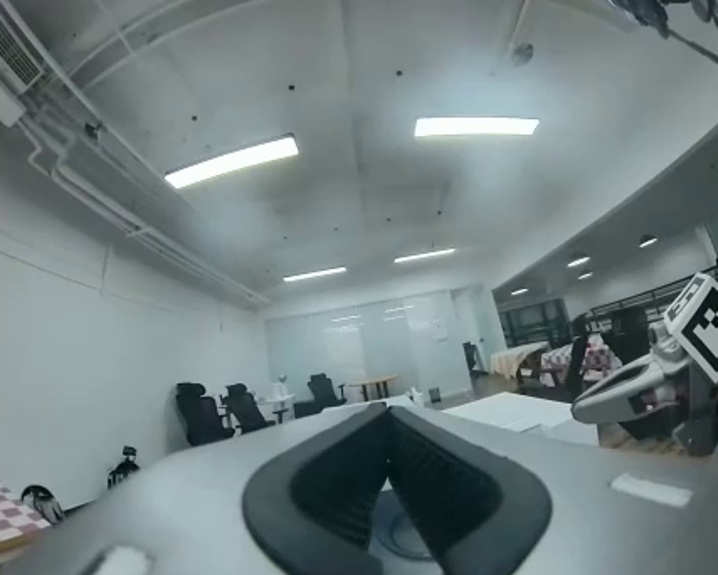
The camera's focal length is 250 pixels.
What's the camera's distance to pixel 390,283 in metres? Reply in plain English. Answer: The distance between the lens and pixel 390,283 is 6.19 m.
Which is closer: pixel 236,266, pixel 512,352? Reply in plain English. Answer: Between pixel 236,266 and pixel 512,352, the one that comes first in depth is pixel 512,352.
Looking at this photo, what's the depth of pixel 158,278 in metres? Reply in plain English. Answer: Along the camera's viewing axis, pixel 158,278 is 3.26 m out.
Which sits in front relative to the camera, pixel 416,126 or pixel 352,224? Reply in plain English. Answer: Of pixel 416,126 and pixel 352,224, the camera is closer to pixel 416,126.
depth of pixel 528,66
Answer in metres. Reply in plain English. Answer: Pixel 528,66 lies at roughly 1.95 m from the camera.
